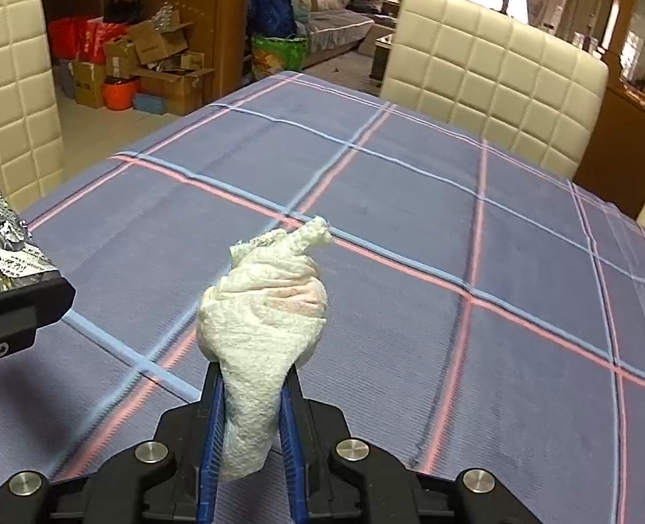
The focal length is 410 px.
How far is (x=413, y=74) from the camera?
0.667m

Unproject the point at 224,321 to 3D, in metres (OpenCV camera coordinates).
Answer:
(-0.027, 0.016, 0.110)

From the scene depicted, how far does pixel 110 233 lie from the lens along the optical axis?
0.265 meters

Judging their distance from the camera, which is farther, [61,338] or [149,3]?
[149,3]

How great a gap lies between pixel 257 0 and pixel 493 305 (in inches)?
106.51

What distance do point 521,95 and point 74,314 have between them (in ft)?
2.372

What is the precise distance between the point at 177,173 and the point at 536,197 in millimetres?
414

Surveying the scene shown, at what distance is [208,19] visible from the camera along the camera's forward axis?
1.952 meters

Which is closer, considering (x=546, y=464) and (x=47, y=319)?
(x=47, y=319)

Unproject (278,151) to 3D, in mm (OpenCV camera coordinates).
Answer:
(-42, -110, 399)

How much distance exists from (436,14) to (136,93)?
6.757ft

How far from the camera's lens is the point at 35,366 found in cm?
17.6

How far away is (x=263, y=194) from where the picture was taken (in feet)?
1.105

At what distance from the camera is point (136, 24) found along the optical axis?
6.346 ft

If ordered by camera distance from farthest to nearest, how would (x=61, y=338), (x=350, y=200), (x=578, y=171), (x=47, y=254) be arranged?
(x=578, y=171), (x=350, y=200), (x=47, y=254), (x=61, y=338)

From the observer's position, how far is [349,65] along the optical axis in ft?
11.842

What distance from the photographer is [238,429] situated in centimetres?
10.2

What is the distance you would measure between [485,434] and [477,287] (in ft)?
0.411

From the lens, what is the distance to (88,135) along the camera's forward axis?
1.854 metres

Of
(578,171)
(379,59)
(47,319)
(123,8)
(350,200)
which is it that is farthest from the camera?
(379,59)

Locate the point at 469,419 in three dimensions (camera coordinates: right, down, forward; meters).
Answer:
(0.088, 0.089, 0.217)

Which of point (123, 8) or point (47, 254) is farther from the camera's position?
point (123, 8)

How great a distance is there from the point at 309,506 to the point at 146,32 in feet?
7.872
